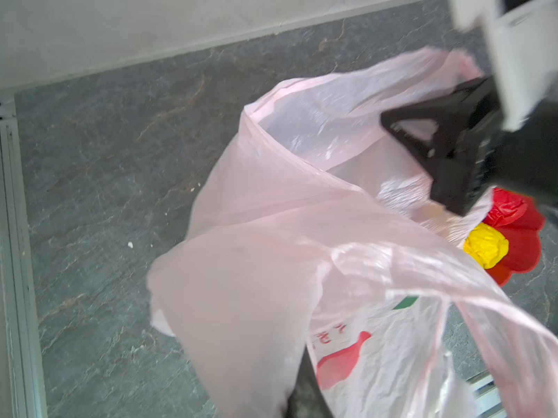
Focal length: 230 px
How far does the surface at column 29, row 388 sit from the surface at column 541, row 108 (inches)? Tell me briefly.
Around 25.2 in.
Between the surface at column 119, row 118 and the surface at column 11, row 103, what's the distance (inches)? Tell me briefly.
Around 8.2 in.
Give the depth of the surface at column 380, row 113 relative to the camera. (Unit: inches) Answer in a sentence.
Its depth is about 9.4 in.
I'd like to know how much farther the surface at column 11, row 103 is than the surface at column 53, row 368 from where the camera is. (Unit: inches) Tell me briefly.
Something like 3.2 in.
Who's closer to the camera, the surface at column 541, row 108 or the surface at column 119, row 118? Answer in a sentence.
The surface at column 541, row 108 is the nearer one.
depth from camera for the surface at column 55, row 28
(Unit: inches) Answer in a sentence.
Its depth is about 15.3 in.
